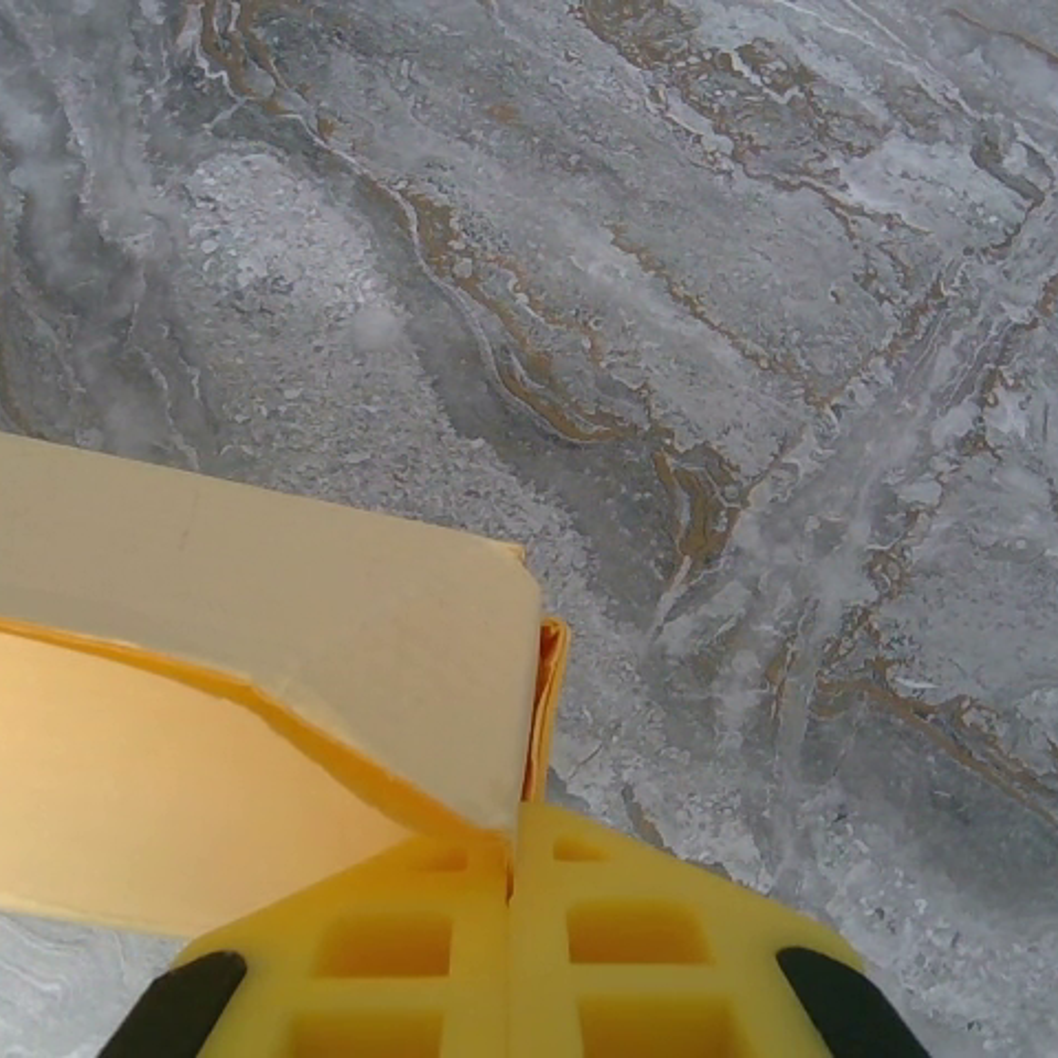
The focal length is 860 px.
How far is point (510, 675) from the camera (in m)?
0.09
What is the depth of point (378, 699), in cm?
8.4
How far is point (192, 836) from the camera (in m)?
0.08
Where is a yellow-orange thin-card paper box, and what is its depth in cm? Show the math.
Position in the image: (102, 688)
Endpoints: (107, 923), (185, 474)
Apparent size = sqrt((185 - 107)^2 + (923 - 474)^2) = 456 px
Physical size ≈ 4.7 cm
Depth = focal length * physical size / apparent size = 860 * 4.7 / 456 = 8.9 cm
